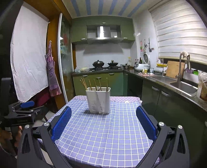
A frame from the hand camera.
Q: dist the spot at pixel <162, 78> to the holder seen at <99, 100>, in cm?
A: 99 centimeters
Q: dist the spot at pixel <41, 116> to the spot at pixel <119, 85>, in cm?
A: 213 centimeters
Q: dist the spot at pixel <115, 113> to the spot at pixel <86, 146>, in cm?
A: 27 centimeters
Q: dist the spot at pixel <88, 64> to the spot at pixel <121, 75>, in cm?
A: 106 centimeters
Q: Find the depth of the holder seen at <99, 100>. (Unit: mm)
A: 461 millimeters
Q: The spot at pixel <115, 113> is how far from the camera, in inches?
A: 19 inches
